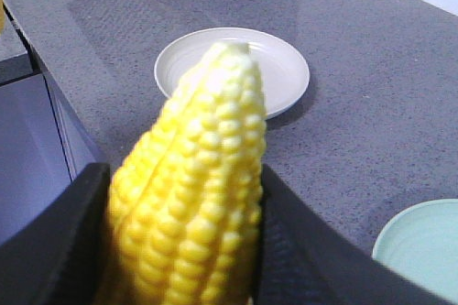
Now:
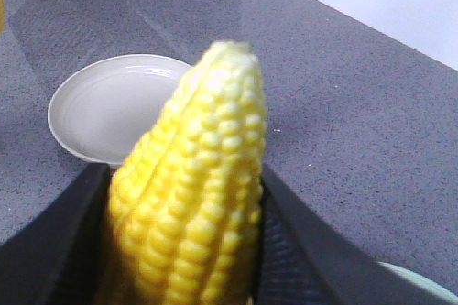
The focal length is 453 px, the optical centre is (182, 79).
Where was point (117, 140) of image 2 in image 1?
hidden
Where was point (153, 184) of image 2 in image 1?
moved
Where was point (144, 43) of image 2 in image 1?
[223, 20]
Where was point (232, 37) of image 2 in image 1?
[306, 16]
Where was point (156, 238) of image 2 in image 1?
moved
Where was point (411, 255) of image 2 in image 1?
out of view
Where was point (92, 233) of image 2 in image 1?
on the gripper
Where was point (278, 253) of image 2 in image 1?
on the gripper
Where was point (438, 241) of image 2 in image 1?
out of view
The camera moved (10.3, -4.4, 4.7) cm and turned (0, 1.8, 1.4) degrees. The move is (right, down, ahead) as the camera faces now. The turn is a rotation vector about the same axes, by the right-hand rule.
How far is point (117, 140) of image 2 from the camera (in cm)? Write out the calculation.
Match in image 1: hidden, so can't triangulate
Depth ≈ 54.6 cm
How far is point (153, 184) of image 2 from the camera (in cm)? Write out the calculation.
Match in image 1: it moved, so can't triangulate
Depth ≈ 9.4 cm
